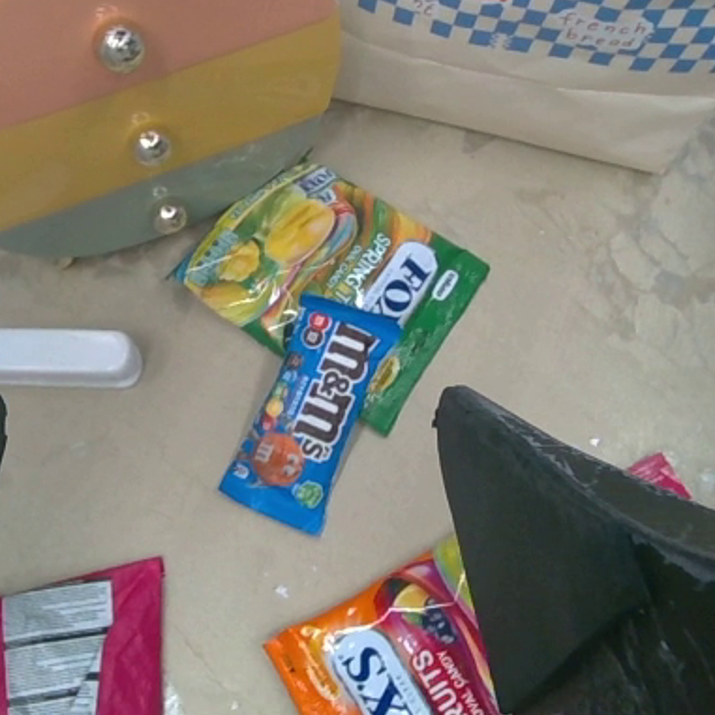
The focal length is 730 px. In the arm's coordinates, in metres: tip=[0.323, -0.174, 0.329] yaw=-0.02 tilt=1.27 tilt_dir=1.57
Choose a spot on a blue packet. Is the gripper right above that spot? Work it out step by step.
Blue packet: at (284, 468)
Spot straight below the gripper: (271, 548)
Gap right in the image ≈ 0.009 m
Gap up in the image ≈ 0.043 m
Image right, in the arm's axes = (cos(yaw), sin(yaw)) = (cos(-0.02), sin(-0.02)) = (1.000, -0.020)
Image up, in the arm's axes = (-sin(yaw), cos(yaw)) = (0.020, 1.000)
Move = gap right * image right + gap up * image up = 0.009 * (1.000, -0.020) + 0.043 * (0.020, 1.000) = (0.010, 0.043) m
New position = tip + move = (0.323, -0.174) + (0.010, 0.043) = (0.333, -0.131) m
Length of the move = sqrt(0.010^2 + 0.043^2) = 0.044 m
Lined up (within 0.02 m)? 0.044 >= 0.02, so no
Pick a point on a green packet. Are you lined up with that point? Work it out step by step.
Green packet: at (314, 233)
Spot straight below the gripper: (271, 548)
Gap right in the image ≈ 0.031 m
Gap up in the image ≈ 0.187 m
Image right, in the arm's axes = (cos(yaw), sin(yaw)) = (cos(-0.02), sin(-0.02)) = (1.000, -0.020)
Image up, in the arm's axes = (-sin(yaw), cos(yaw)) = (0.020, 1.000)
Move = gap right * image right + gap up * image up = 0.031 * (1.000, -0.020) + 0.187 * (0.020, 1.000) = (0.035, 0.186) m
New position = tip + move = (0.323, -0.174) + (0.035, 0.186) = (0.358, 0.012) m
Length of the move = sqrt(0.035^2 + 0.186^2) = 0.189 m
Lined up (within 0.02 m)? 0.189 >= 0.02, so no
